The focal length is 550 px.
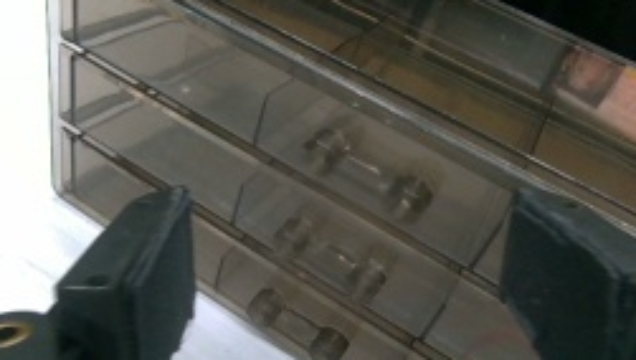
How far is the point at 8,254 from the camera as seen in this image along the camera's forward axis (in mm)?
196

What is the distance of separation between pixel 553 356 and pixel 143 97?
0.466 feet

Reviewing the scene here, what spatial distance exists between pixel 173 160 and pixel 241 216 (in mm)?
30

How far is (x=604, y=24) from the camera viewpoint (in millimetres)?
1452

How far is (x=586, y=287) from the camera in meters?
0.08

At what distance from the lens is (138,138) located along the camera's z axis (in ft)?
0.61

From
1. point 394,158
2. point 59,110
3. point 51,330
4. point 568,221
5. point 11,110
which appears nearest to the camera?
point 51,330

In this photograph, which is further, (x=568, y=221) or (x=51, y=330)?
(x=568, y=221)

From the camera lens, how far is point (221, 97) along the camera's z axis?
163 millimetres

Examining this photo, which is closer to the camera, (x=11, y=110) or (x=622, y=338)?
(x=622, y=338)

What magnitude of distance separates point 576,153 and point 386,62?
8.9 centimetres

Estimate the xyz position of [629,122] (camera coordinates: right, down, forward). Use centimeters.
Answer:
(12.3, -2.2, 22.1)

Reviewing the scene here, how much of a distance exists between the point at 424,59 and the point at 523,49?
0.04 meters

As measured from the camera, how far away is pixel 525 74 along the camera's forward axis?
233 millimetres

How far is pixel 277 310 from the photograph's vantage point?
0.19 metres

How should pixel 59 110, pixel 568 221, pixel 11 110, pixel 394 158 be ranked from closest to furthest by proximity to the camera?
pixel 568 221 < pixel 394 158 < pixel 59 110 < pixel 11 110

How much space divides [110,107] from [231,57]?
0.06 metres

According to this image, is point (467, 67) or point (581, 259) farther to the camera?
point (467, 67)

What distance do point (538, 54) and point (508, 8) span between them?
23 millimetres

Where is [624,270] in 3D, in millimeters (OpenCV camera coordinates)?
(41, 12, 73)

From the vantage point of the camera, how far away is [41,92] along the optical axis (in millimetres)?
273

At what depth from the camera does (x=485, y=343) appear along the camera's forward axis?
6.23 inches

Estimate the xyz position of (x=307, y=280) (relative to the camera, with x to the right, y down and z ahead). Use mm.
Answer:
(-3, 32, 176)
